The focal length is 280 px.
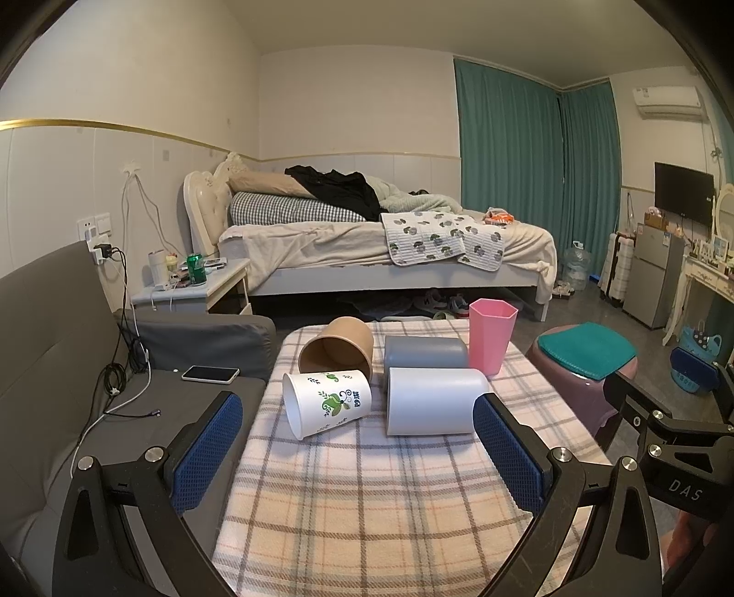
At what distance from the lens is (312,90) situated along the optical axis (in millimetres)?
2164

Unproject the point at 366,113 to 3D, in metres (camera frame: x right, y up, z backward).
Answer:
(0.105, 2.019, -2.309)

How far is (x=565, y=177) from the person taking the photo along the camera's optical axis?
2548mm

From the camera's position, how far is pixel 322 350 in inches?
13.47

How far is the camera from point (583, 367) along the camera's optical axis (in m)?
0.414

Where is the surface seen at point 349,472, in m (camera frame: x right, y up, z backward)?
(-0.007, -0.149, -0.238)

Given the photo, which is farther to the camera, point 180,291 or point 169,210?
point 169,210

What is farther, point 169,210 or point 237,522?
point 169,210

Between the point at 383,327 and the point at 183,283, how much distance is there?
0.834 m

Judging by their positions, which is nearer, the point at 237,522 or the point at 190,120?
the point at 237,522

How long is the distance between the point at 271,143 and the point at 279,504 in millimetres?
2969

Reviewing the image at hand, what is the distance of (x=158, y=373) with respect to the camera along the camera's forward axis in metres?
0.685

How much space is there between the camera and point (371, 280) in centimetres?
143.0

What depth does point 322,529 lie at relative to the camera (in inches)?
7.08

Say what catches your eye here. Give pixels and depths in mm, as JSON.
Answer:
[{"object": "white printed cup", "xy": [328, 402], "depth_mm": 262}]

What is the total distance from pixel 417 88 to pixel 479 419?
3251mm

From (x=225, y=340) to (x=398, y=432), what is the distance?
589 millimetres

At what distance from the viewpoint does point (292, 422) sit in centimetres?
29.0
